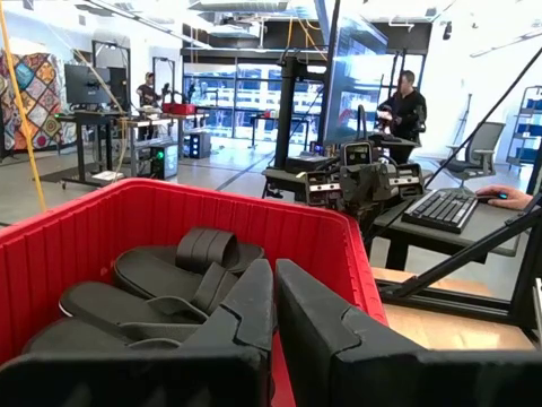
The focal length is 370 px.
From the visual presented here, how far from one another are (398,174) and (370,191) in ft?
0.21

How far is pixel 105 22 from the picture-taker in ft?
18.88

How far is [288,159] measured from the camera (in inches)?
51.77

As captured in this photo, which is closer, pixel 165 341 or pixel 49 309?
pixel 165 341

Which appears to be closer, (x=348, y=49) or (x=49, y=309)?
(x=49, y=309)

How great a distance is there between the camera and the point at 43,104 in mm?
5753

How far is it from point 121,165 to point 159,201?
14.810 ft

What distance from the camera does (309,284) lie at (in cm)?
8.7

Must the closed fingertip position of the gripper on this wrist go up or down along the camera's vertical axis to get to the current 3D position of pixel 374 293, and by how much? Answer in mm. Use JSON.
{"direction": "down", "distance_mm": 76}

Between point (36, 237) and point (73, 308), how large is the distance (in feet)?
0.33

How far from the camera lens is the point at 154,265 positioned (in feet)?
1.88

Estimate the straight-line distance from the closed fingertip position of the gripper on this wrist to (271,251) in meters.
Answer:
0.57

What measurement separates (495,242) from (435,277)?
124mm

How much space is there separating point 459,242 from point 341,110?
0.55 meters

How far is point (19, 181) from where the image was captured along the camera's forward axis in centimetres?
429.2

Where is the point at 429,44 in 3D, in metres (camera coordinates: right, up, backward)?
(2.502, 2.524, -6.050)

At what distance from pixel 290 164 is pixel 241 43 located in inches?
211.31

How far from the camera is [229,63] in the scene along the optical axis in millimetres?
6080

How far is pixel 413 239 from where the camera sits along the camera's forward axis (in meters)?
1.07

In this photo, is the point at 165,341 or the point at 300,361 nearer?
the point at 300,361

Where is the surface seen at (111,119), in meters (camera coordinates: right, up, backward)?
(-1.871, 0.984, -4.116)

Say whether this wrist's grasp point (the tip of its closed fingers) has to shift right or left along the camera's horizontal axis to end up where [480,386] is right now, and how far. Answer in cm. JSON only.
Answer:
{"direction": "right", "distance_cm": 2.1}

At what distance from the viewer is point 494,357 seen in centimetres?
3.7

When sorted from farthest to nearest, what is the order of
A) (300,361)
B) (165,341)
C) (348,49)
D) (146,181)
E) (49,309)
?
(348,49)
(146,181)
(49,309)
(165,341)
(300,361)

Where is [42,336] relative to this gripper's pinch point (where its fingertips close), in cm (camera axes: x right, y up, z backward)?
(-26.0, -13.1, -28.0)

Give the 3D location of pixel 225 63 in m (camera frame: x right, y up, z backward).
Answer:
(-0.781, 2.338, -6.096)

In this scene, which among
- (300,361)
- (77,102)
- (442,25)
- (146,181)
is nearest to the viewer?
(300,361)
